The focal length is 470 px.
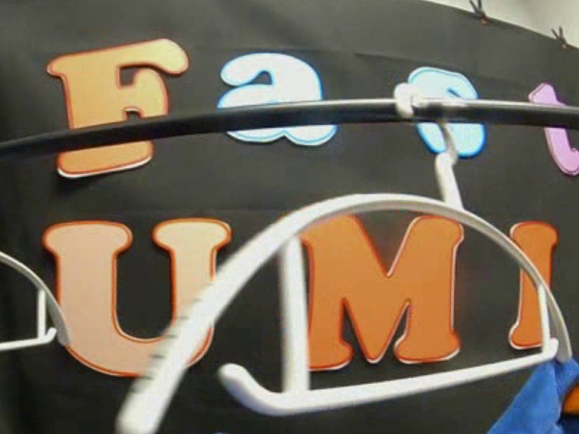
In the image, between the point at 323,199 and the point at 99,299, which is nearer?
the point at 99,299

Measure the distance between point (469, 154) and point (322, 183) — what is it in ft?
1.24

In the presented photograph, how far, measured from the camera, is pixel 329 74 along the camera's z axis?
3.151ft

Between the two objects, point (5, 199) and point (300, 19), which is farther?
point (300, 19)

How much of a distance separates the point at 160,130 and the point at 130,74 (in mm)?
667

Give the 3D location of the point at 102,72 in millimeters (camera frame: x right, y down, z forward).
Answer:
(-351, -344, 839)

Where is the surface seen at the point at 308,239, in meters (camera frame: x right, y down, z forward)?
(0.034, 0.043, 0.817)

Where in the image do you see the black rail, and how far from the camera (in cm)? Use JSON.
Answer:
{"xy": [325, 114], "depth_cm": 29.1}

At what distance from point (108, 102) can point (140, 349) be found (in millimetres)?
537

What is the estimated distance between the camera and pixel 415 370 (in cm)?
81.4

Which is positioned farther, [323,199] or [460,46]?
[460,46]

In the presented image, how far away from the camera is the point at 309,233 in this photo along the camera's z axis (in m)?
0.82

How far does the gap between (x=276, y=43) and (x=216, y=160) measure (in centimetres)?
36.2

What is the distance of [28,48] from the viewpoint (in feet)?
2.70

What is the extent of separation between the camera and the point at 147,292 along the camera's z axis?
0.75 metres

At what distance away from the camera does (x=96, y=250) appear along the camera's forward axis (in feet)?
2.41

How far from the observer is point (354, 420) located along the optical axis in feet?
2.53

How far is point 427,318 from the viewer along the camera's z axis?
2.746 feet
